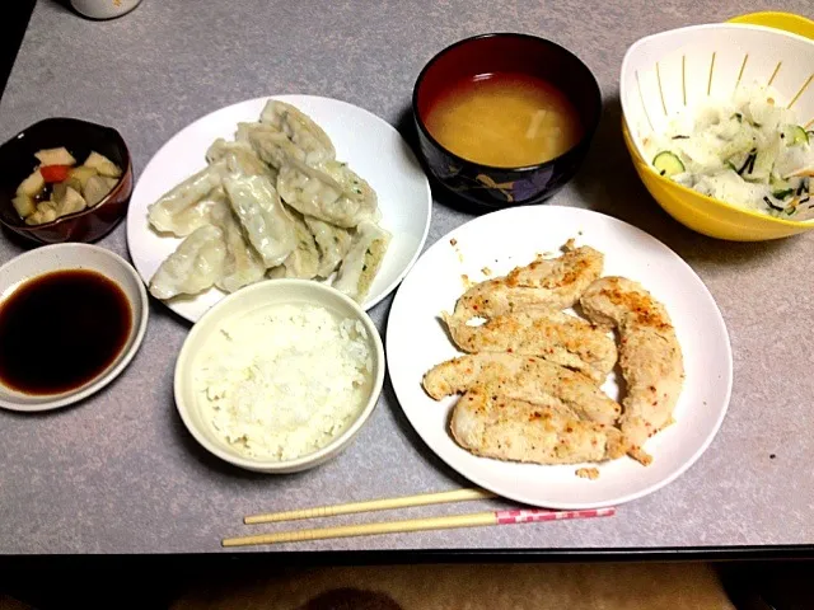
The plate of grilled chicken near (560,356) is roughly 8.1 in across.
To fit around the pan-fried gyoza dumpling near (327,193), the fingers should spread 1.5 in.
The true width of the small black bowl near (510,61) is 4.7 in.
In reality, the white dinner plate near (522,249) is 8.2 in wide.
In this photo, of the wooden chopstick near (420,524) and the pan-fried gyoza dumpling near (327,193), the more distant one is the pan-fried gyoza dumpling.
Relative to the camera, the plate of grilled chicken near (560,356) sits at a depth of 25.8 in.
